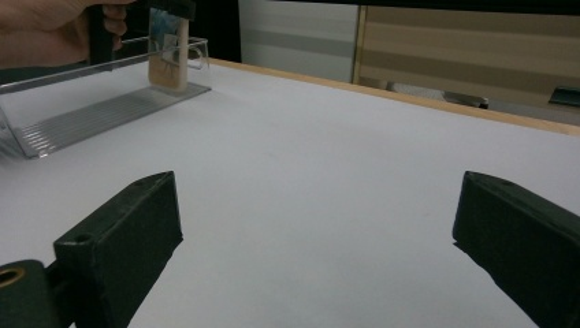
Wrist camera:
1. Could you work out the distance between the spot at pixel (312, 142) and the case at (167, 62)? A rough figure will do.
It comes to 10 inches.
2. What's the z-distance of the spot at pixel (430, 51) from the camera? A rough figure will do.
The spot at pixel (430, 51) sits about 51 inches away.
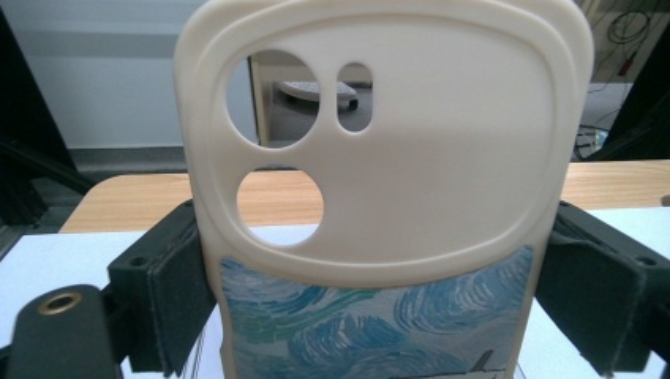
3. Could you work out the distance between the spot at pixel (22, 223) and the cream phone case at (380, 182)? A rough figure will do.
It comes to 55 inches.
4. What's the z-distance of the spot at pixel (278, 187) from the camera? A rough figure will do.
The spot at pixel (278, 187) sits about 12 inches away.
